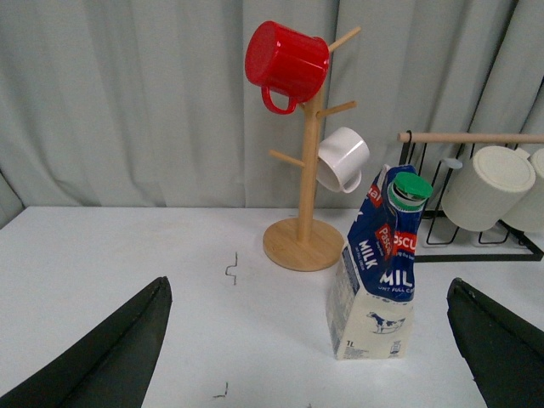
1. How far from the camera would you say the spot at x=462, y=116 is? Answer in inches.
20.5 inches.
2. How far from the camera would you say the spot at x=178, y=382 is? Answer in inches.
13.6 inches.
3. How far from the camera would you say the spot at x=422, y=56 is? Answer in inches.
19.0 inches.
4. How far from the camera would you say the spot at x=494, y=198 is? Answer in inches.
16.5 inches.
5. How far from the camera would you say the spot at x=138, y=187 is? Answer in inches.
23.6 inches.
